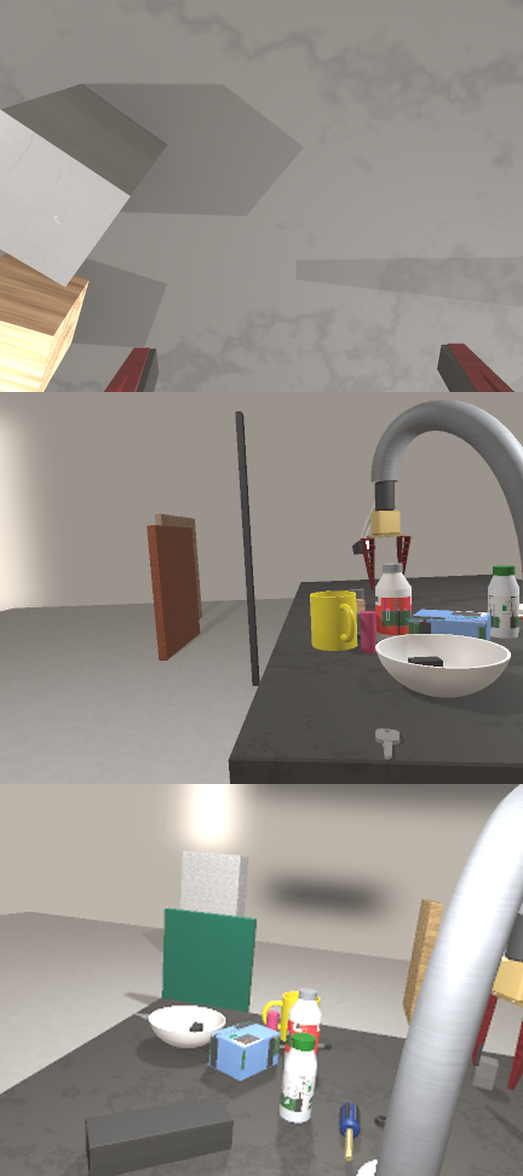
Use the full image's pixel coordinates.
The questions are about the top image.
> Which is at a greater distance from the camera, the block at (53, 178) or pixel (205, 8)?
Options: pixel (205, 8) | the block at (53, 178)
pixel (205, 8)
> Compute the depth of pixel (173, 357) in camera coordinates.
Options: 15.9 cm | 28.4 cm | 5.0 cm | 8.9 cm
15.9 cm
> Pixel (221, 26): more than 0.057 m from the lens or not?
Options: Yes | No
Yes
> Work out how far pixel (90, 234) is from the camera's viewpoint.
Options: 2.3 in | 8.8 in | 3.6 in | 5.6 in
3.6 in
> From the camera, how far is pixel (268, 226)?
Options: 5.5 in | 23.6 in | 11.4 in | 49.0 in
5.5 in
